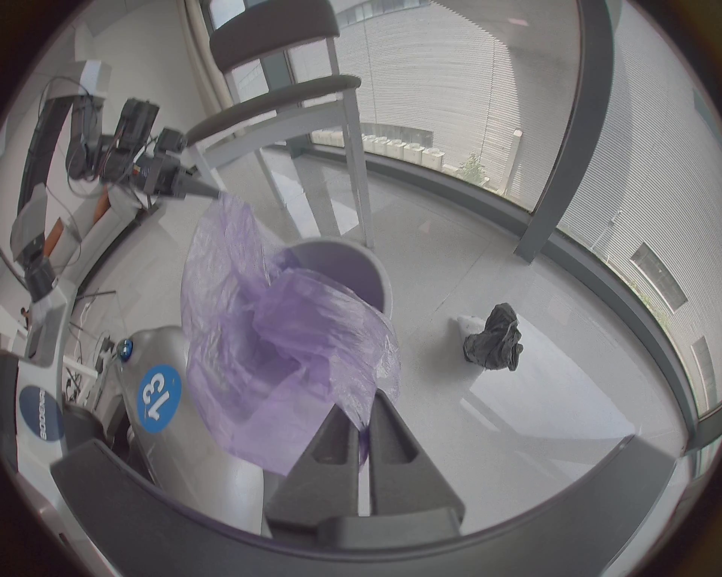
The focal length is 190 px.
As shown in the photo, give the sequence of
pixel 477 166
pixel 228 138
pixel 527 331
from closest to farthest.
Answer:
pixel 228 138
pixel 527 331
pixel 477 166

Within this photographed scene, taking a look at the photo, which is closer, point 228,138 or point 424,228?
point 228,138

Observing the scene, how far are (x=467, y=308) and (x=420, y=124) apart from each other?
2.302 feet

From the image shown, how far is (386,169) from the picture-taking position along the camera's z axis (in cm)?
78.7

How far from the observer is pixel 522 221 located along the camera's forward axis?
1.575 ft

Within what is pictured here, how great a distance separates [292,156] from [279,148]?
1.632 ft

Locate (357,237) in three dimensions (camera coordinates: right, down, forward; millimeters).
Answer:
(-8, -164, 621)

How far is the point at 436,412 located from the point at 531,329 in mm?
295

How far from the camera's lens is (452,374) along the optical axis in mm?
358

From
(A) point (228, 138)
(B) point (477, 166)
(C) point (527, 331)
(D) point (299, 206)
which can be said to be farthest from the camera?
(D) point (299, 206)

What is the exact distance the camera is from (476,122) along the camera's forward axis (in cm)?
44.8

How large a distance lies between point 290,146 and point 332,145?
34.2 cm

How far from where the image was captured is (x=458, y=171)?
0.62 m

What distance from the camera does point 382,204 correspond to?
0.70m

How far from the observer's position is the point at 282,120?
27.8cm

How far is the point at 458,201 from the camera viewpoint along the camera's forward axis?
0.63 m

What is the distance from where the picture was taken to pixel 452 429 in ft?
0.99

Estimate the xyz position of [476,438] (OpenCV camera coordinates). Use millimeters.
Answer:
(223, 287, 282)

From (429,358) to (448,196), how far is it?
1.907 feet

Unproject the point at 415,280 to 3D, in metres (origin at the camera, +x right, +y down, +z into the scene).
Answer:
(0.142, -0.021, 0.492)

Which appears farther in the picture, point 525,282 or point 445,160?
point 445,160
